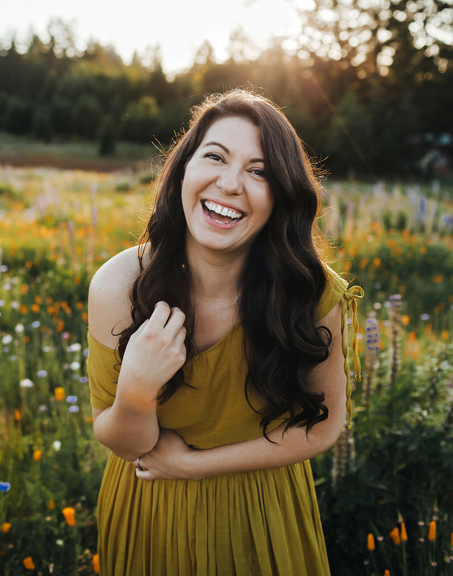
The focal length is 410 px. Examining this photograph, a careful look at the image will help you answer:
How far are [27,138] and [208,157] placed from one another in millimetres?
48006

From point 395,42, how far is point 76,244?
3913 centimetres

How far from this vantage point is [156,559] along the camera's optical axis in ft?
5.10

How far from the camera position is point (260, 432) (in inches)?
62.7

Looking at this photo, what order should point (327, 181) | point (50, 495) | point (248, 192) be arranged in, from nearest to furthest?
point (248, 192) < point (50, 495) < point (327, 181)

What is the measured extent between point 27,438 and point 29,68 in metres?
64.5

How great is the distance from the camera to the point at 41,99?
49969 mm

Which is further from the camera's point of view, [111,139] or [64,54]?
[64,54]

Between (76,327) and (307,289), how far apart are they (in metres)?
2.87

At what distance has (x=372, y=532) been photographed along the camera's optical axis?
82.4 inches

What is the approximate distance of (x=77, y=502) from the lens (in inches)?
87.7

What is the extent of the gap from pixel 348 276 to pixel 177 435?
4111 mm

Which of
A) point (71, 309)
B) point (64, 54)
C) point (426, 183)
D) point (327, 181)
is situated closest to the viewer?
point (71, 309)

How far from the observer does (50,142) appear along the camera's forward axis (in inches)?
1588

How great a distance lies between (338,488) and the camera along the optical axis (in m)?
2.08

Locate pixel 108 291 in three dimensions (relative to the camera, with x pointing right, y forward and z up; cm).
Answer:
(-43, 148, -1)

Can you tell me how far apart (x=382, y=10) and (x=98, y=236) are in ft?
130

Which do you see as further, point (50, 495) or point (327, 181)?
point (327, 181)

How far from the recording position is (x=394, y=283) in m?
5.11

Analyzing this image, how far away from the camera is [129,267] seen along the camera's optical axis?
61.3 inches

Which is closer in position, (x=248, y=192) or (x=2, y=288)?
(x=248, y=192)

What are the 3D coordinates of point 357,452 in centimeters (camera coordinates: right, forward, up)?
(76, 240, -96)

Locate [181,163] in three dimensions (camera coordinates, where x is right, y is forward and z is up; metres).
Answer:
(-0.18, 1.60, 0.48)
